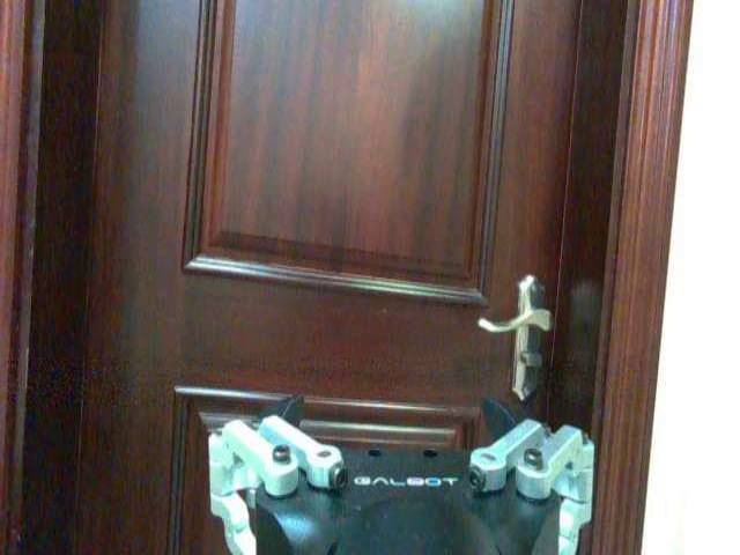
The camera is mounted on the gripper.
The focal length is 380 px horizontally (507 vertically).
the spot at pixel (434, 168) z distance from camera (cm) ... 56
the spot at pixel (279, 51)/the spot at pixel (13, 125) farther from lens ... spot at pixel (279, 51)
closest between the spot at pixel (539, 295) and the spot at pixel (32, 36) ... spot at pixel (32, 36)
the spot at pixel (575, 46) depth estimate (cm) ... 58
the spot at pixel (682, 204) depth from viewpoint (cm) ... 52
